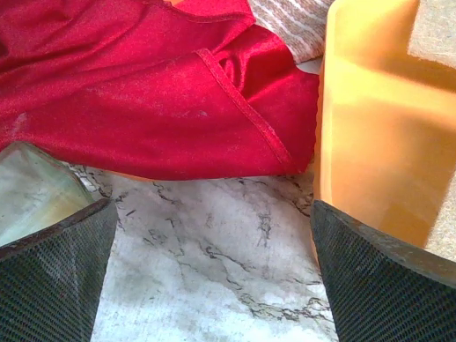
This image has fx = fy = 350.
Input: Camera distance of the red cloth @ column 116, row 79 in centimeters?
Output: 23.3cm.
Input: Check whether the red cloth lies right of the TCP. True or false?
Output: False.
